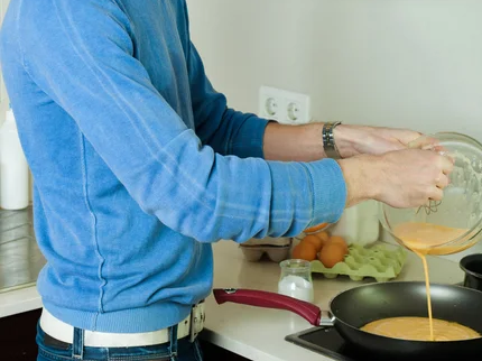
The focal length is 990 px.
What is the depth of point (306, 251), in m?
1.944
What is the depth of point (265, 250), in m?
1.969
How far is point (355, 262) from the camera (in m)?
1.896
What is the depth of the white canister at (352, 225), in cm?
204.1
